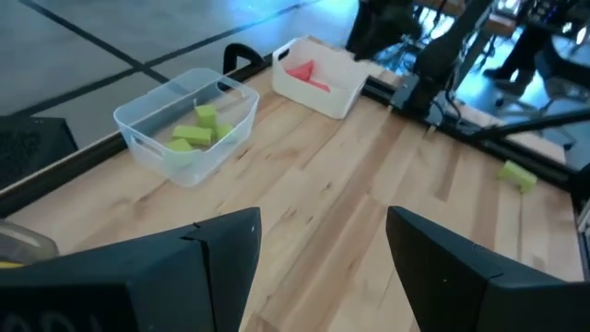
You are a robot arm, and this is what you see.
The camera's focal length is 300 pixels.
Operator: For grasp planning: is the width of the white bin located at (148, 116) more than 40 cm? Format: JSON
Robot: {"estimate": false}
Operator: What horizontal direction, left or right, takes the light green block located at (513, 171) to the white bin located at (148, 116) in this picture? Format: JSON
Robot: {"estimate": "left"}
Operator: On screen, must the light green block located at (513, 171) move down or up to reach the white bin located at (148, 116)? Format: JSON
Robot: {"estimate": "up"}
